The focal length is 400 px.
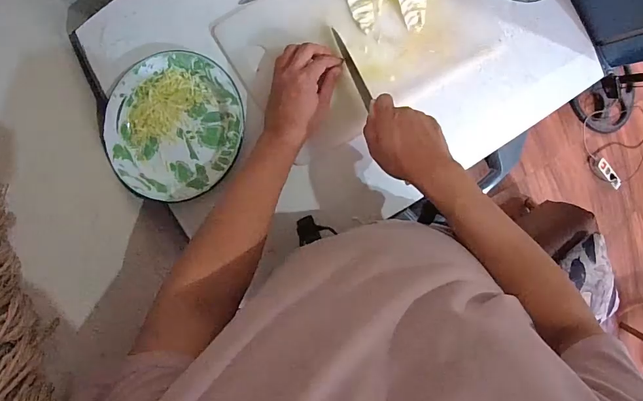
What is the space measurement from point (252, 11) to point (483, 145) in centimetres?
42.0

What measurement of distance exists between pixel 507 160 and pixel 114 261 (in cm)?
60.8

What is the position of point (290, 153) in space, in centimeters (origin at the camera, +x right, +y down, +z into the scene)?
(-3.9, -5.9, 50.8)

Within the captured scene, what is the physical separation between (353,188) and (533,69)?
0.373m

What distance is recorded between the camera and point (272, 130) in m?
0.509

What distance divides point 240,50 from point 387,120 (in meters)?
0.247

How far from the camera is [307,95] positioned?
500mm

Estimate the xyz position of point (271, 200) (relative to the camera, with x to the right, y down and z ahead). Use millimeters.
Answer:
(-60, 0, 483)

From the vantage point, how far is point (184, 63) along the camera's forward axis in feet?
1.721

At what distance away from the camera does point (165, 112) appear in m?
0.542

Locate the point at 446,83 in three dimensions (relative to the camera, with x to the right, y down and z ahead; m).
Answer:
(0.192, -0.181, 0.579)

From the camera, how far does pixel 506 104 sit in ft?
1.962

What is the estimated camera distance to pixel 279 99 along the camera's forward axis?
508 millimetres

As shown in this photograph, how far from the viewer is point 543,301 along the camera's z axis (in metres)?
0.366

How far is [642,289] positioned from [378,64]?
6.809 feet

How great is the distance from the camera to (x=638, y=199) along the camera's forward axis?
1.499 m

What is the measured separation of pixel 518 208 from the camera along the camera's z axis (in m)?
1.465
